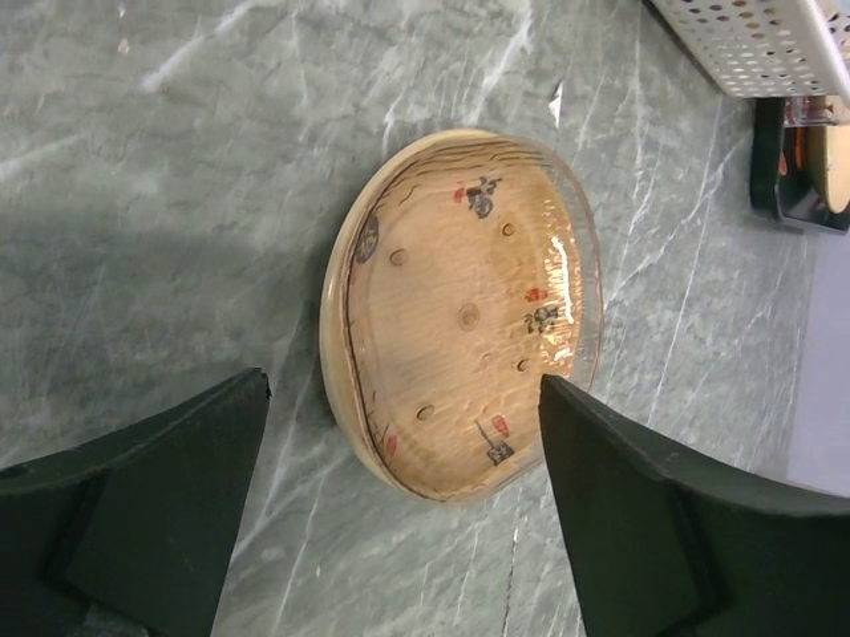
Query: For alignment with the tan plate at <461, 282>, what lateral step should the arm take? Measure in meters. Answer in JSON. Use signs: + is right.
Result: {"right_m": 0.022}
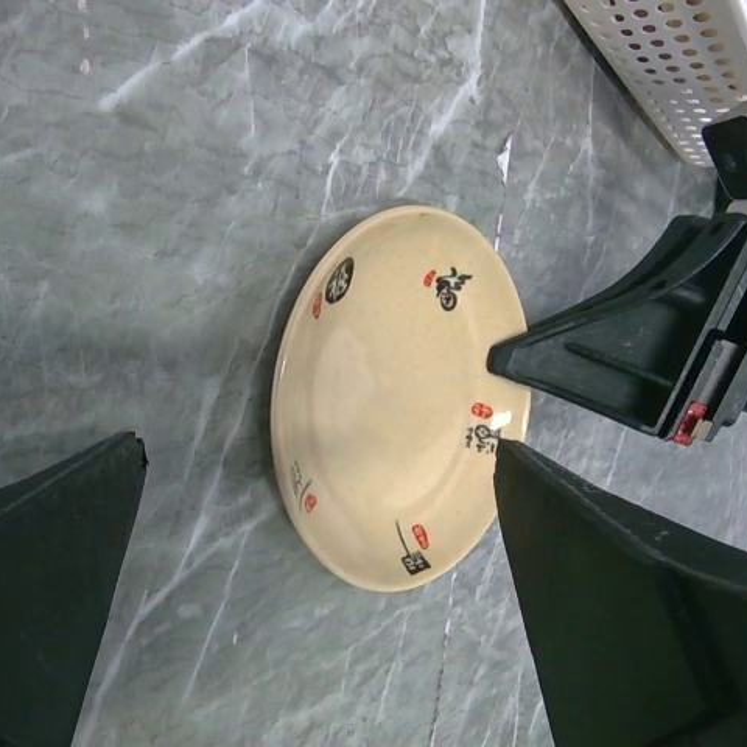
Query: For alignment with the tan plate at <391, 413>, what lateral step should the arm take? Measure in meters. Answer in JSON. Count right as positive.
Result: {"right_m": 0.025}
